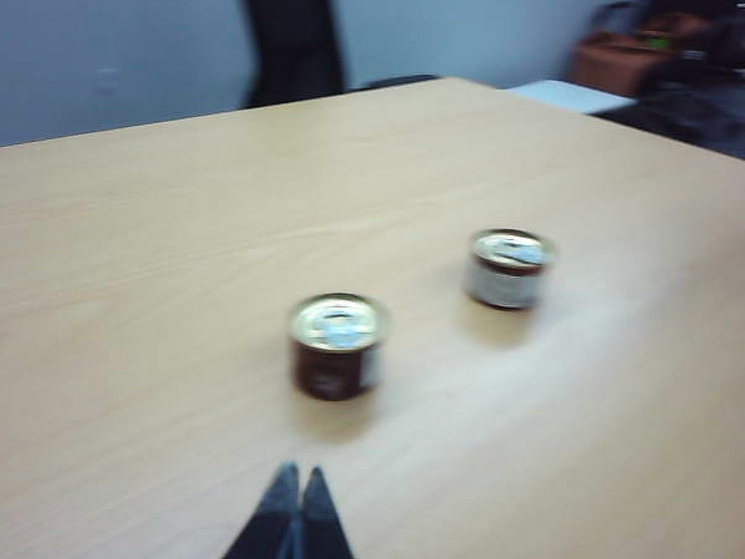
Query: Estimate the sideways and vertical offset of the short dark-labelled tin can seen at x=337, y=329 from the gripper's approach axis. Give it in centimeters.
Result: 0.4 left and 10.6 down
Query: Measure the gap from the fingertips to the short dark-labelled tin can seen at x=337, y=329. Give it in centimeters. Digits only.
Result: 21.9
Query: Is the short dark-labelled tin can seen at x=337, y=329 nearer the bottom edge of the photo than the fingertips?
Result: no
